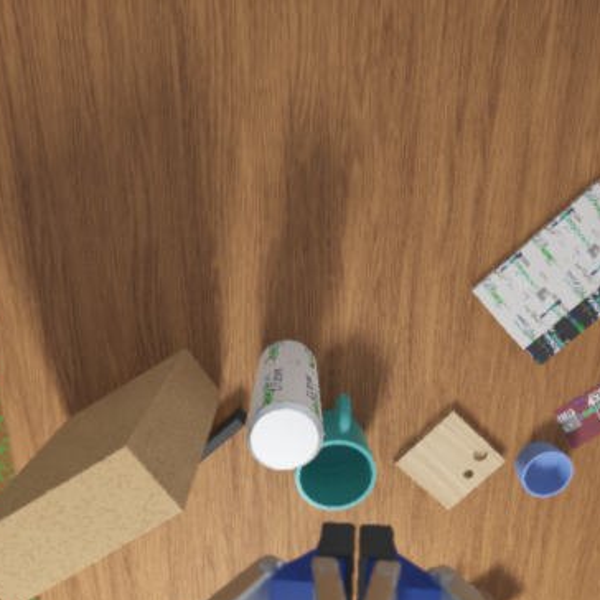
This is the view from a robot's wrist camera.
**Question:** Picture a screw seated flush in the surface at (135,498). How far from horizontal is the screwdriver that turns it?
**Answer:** 90 degrees

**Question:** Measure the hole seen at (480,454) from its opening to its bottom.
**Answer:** 0.6 centimetres

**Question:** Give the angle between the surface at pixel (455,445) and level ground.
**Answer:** 0 degrees

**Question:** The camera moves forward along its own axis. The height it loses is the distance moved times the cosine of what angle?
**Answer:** 14 degrees

